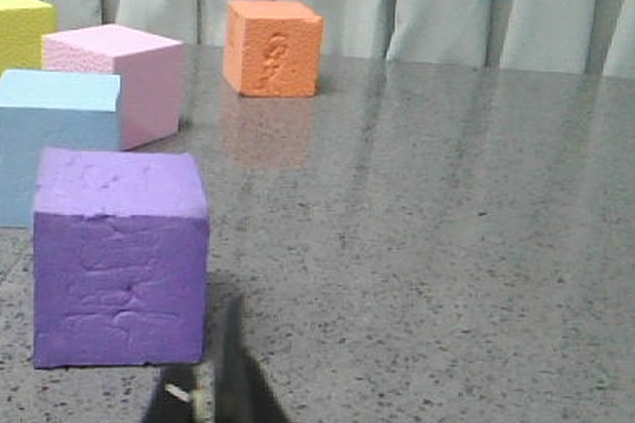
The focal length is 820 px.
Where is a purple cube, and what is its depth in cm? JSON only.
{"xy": [122, 218], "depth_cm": 26.5}
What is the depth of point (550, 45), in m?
0.728
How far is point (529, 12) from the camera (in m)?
0.717
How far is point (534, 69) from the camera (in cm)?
73.7
